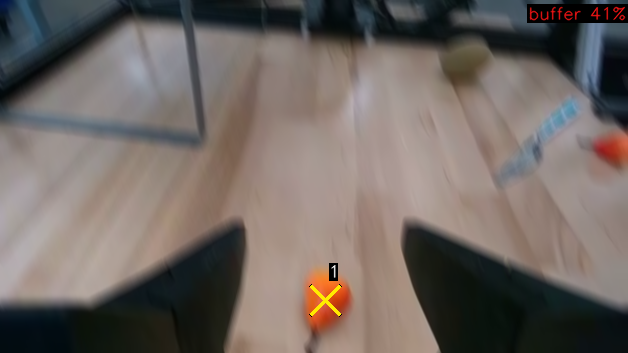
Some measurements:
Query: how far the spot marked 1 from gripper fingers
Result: Around 11.0cm to the spot marked 1.
